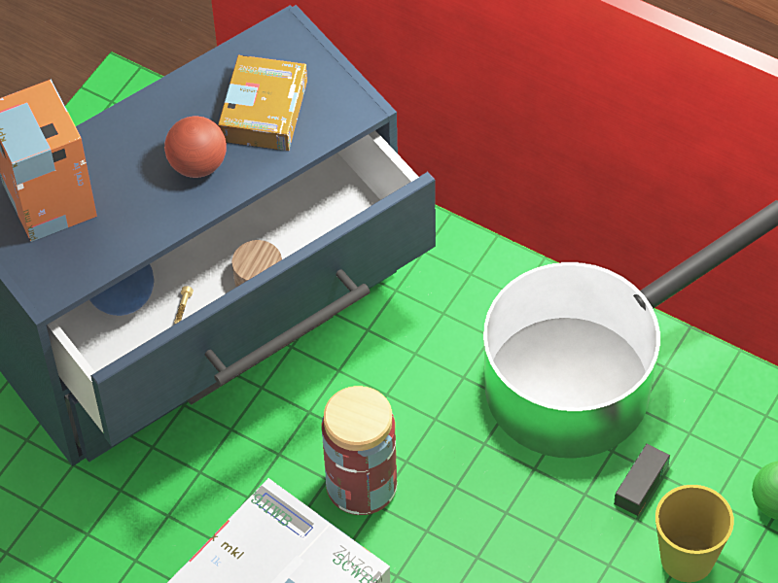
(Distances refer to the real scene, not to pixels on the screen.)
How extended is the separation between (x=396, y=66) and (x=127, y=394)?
0.717 meters

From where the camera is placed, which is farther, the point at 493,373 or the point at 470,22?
the point at 470,22

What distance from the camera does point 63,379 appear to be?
2.283m

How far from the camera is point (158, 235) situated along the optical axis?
223.1cm

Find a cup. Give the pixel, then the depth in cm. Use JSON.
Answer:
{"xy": [691, 531], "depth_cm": 232.6}

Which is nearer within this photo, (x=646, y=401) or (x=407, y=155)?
(x=646, y=401)

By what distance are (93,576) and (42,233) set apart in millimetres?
341

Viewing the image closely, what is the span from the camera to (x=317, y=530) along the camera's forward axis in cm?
228.0

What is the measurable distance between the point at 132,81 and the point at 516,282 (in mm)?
533

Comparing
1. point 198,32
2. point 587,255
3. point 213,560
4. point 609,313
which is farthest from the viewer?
point 198,32

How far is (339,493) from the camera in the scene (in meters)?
2.325

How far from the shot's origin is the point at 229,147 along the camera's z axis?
228.5cm

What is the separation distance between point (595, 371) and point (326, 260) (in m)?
0.339

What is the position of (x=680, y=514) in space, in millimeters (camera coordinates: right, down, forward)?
(275, 211, 2305)

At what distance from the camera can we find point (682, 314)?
2847mm

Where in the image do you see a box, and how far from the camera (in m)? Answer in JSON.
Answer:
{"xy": [642, 479], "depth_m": 2.346}

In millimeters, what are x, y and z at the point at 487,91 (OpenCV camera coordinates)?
(110, -223, 2718)

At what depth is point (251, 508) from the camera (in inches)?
90.30

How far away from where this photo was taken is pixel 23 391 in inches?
94.51
